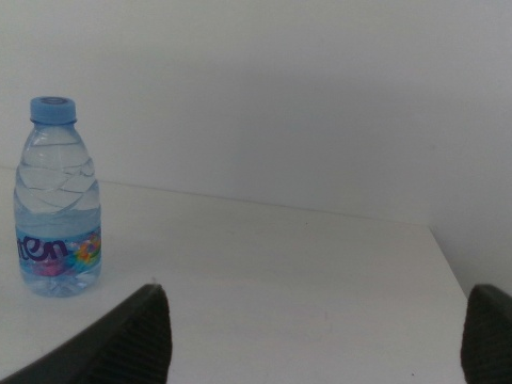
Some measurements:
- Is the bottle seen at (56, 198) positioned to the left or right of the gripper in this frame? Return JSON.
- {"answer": "left"}
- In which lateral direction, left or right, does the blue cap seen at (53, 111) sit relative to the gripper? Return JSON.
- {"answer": "left"}
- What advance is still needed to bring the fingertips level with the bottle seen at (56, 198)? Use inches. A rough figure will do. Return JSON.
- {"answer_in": 10}
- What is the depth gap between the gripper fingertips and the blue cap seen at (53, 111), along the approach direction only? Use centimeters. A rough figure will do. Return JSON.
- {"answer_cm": 26}
